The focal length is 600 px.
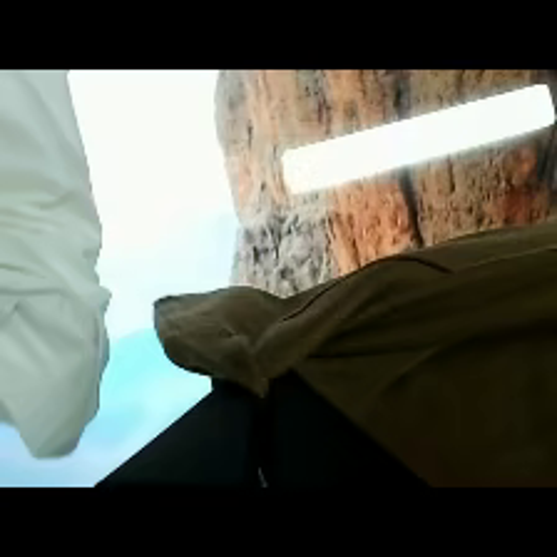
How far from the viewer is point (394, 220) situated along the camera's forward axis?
0.387 meters

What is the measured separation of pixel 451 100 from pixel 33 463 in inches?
14.23

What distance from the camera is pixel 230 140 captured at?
15.18 inches

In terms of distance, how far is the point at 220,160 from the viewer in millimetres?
386

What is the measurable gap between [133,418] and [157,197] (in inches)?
5.75

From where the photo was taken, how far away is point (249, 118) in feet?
1.263

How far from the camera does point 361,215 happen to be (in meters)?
0.387

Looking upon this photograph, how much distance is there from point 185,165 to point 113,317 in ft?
0.359

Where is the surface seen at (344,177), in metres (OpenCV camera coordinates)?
(0.054, -0.071, 0.386)

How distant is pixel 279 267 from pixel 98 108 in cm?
15.5

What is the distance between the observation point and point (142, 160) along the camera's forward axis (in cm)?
38.4

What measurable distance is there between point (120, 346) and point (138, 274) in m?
0.049

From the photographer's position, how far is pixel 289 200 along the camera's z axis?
387 millimetres

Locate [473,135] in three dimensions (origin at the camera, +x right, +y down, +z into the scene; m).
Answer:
(0.137, -0.098, 0.385)

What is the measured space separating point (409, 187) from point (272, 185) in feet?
0.290

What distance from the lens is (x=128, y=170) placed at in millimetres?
384

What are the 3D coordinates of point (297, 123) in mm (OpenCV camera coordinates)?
(23, -106, 385)

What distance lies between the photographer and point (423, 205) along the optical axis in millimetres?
386
